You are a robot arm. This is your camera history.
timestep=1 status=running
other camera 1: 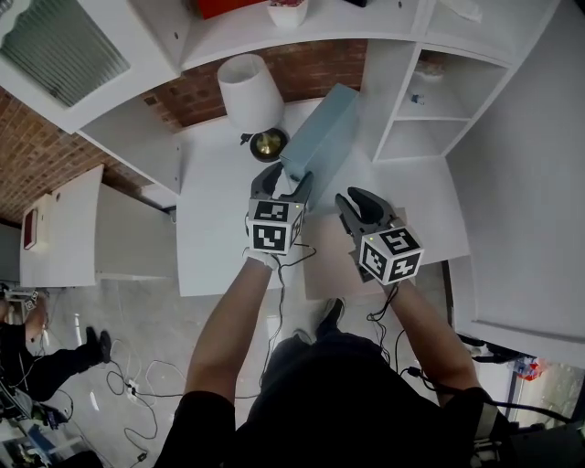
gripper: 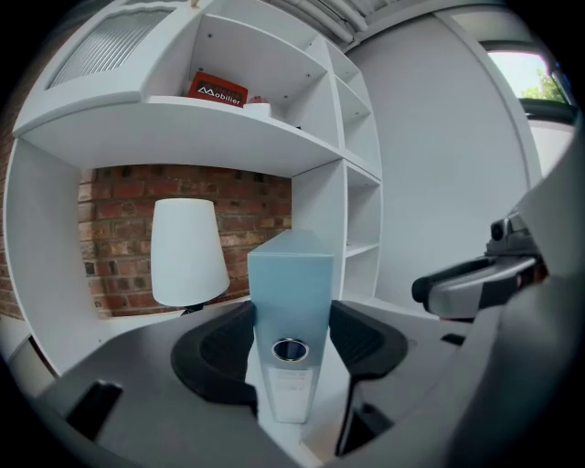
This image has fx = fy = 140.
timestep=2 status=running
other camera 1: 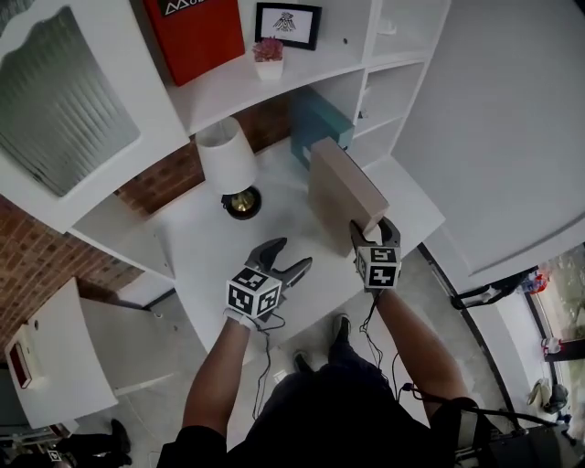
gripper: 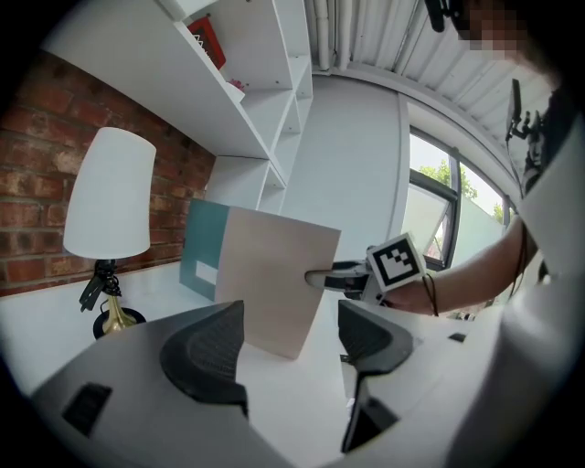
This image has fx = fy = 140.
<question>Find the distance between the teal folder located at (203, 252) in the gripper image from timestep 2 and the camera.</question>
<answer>39.9 centimeters.</answer>
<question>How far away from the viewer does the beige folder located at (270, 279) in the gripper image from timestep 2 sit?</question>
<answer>27.3 centimeters.</answer>
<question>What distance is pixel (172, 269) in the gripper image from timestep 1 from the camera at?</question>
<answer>17.2 centimeters.</answer>
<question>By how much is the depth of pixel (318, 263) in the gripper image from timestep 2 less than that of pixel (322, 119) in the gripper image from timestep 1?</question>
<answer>7.9 centimeters.</answer>
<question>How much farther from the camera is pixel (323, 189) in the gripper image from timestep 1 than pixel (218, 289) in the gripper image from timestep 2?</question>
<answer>8.1 centimeters.</answer>
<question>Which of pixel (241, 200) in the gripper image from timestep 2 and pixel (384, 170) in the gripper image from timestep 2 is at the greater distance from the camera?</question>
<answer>Pixel (384, 170) in the gripper image from timestep 2.</answer>
